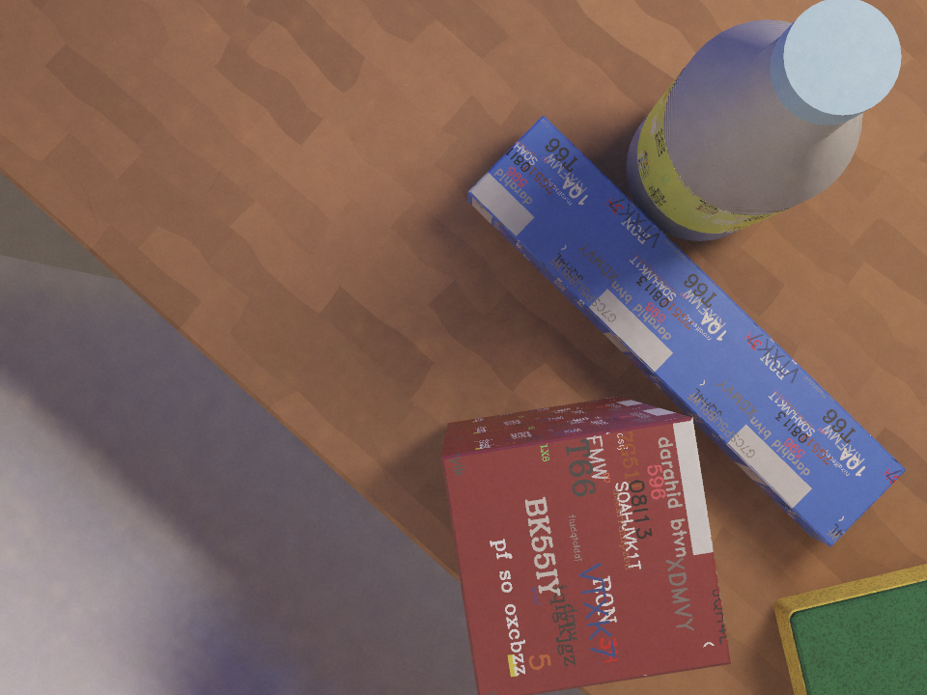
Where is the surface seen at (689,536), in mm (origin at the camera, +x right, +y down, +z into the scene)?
(63, 52, 414)

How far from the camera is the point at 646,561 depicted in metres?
0.414

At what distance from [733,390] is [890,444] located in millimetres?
82

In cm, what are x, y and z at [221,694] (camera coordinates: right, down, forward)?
(-9.2, 13.2, 56.9)

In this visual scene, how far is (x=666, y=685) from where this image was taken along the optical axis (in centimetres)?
61.2

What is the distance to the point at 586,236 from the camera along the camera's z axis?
1.894 ft

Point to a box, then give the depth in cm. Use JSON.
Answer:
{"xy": [582, 546], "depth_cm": 41.4}

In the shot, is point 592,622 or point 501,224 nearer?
point 592,622

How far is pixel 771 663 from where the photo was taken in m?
0.612

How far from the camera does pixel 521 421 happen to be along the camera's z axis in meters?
0.534

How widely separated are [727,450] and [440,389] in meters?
0.118

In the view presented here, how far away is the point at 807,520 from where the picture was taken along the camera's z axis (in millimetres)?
577

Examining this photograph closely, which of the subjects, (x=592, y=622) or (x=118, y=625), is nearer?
(x=592, y=622)

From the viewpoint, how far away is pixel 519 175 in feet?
1.894

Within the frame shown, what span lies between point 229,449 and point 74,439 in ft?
1.014

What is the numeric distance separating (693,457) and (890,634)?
0.207 m

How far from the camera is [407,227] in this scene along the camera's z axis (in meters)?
0.612

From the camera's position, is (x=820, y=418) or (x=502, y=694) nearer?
(x=502, y=694)
